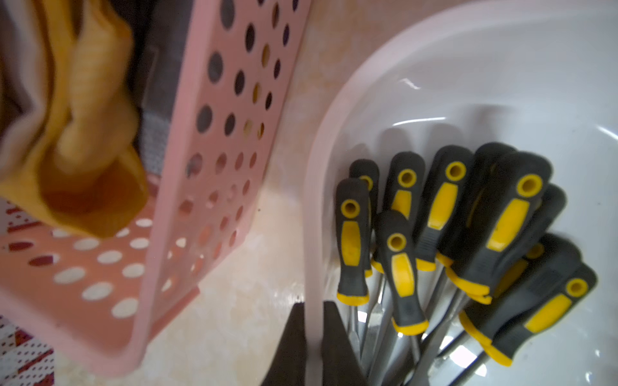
(1) How far back from the lens is the pink perforated plastic basket at (207,167)?
Solution: Approximately 78 mm.
(2) Let me know the depth of the point at (476,203).
Solution: Approximately 97 mm.
(3) The point at (281,161) closer than the point at (216,83)?
Solution: No.
